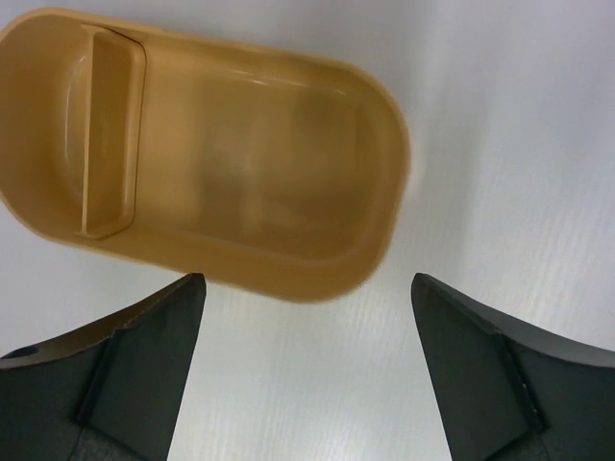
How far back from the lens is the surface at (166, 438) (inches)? Approximately 4.4 in
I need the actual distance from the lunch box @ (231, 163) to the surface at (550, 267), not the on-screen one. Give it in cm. Approximately 16.9 cm
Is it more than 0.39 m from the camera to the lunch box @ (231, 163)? No
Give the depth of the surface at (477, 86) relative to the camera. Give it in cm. Approximately 17.3 cm
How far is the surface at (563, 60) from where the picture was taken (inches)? Approximately 6.5 in
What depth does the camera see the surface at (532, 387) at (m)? Approximately 0.070 m
